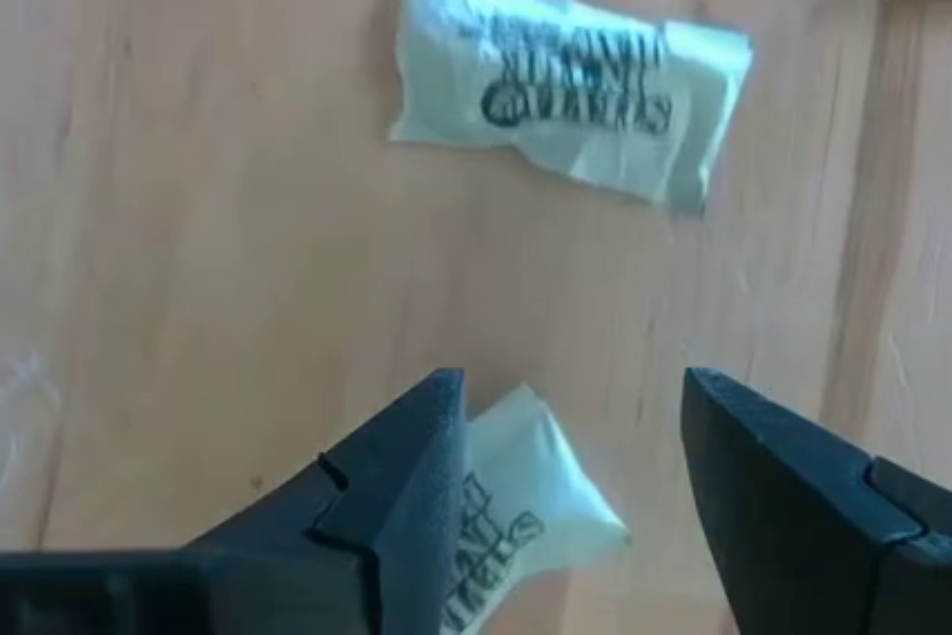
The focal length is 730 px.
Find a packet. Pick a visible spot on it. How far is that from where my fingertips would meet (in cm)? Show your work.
Where the fingertips would meet: pixel (590, 408), depth ≈ 10.9 cm
Packet: pixel (583, 85), depth ≈ 12.5 cm
Forward = object depth - fingertip depth = 12.5 - 10.9 = 1.6 cm
Right of the fingertips ≈ 0.0 cm
Down from the fingertips ≈ -5.3 cm
Total distance = sqrt(forward^2 + right^2 + down^2) = sqrt(1.6^2 + 0.0^2 + (-5.3)^2) = 5.5 cm
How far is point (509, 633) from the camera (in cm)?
12.7
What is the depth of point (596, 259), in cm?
13.0
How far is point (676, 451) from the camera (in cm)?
13.2
